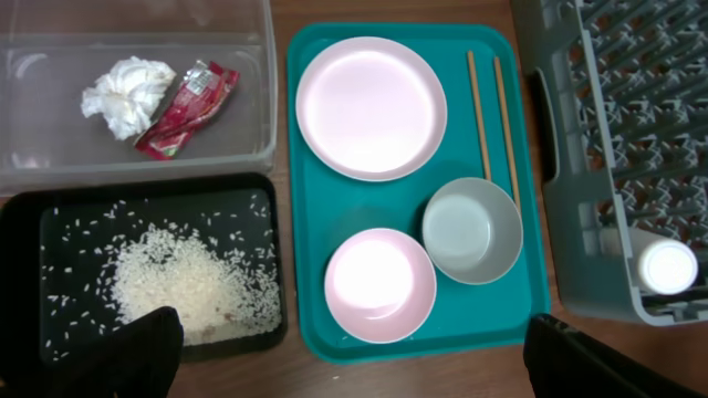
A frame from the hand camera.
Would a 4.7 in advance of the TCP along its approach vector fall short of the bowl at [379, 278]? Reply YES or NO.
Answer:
YES.
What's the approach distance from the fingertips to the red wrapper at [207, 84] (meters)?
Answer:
0.367 m.
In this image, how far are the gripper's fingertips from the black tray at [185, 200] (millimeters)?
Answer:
372 mm.
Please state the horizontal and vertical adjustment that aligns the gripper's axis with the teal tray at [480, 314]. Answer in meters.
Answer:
Right: 0.154 m, then down: 0.247 m.
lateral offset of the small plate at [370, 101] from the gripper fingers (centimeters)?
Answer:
Right: 1.8 cm.
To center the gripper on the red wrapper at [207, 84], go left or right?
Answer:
Left.
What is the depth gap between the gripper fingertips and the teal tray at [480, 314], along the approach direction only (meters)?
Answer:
0.262 m.
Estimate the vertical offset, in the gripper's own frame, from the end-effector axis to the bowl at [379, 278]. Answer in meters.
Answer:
Down: 0.193 m.
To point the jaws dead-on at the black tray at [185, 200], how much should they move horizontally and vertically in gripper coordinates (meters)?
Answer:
Left: 0.195 m, then down: 0.109 m.
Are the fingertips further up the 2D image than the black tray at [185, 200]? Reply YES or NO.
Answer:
NO.
